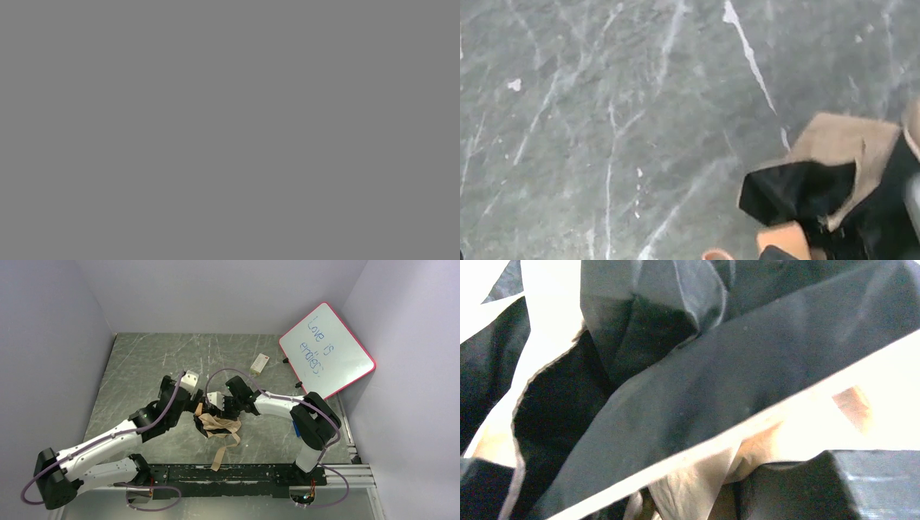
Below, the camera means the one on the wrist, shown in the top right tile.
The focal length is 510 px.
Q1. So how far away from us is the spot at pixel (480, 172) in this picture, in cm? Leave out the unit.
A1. 38.6

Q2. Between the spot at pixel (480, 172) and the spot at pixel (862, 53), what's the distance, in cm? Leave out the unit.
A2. 29.2

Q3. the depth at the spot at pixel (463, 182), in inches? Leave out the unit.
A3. 15.2

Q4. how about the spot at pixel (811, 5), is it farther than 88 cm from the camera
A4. No

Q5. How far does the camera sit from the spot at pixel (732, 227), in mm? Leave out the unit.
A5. 333

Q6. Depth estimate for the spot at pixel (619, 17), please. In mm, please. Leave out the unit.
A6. 416

